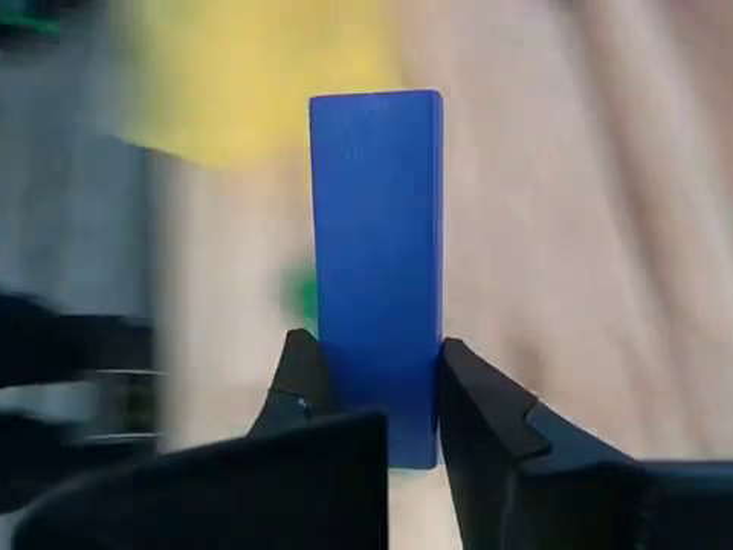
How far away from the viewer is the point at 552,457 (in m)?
0.06

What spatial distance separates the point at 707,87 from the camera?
0.25 m

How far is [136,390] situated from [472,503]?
313 millimetres

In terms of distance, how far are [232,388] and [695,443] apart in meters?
0.27

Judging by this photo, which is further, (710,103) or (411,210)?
(710,103)

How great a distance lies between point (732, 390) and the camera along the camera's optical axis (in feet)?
0.71

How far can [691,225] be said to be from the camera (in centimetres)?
23.8

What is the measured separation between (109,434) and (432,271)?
11.73 inches

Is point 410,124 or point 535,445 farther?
point 410,124

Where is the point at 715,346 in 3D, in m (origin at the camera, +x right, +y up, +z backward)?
(0.163, -0.033, -0.222)

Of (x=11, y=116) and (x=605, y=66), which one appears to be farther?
(x=11, y=116)

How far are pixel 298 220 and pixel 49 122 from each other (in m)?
2.11

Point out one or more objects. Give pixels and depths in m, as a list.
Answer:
- purple-blue block (374, 260): 0.095 m

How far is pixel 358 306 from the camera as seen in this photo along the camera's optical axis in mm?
97

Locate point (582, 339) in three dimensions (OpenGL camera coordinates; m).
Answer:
(0.111, -0.033, -0.249)

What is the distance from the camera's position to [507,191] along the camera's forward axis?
0.28 m

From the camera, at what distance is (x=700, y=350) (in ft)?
0.74

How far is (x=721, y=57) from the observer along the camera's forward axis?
0.25 metres
